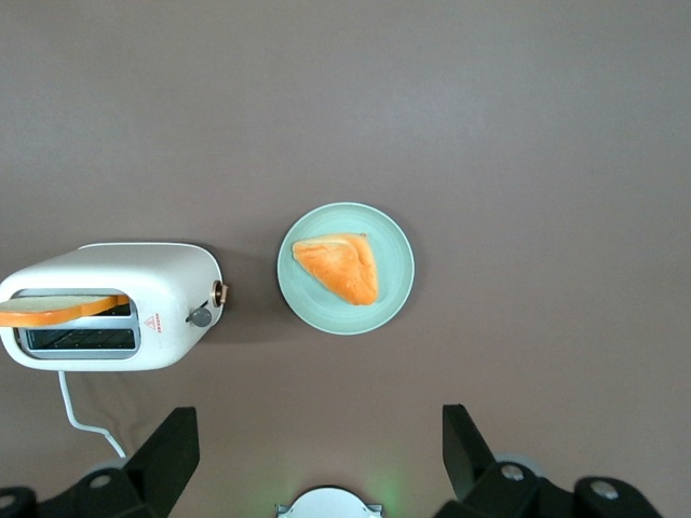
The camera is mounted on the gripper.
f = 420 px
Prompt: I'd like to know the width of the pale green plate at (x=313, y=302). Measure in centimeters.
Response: 20.0

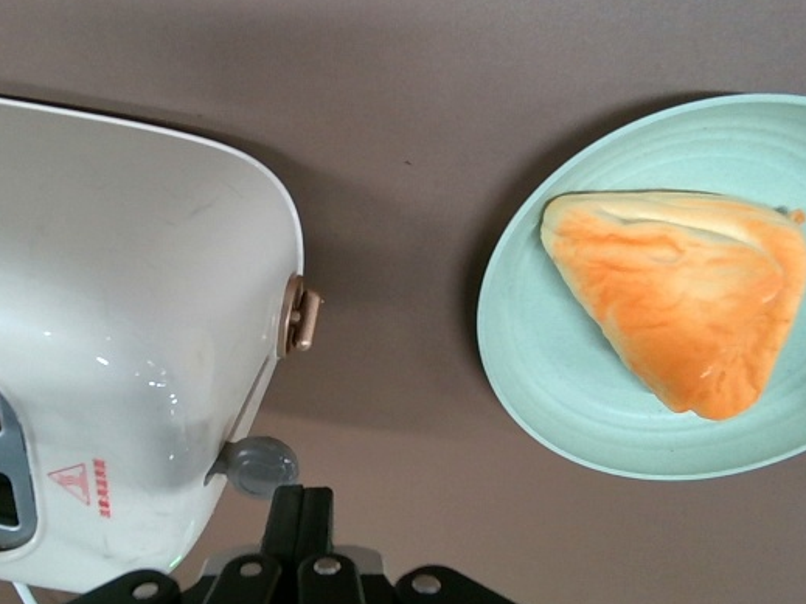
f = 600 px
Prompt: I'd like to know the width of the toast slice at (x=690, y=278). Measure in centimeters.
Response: 10.5

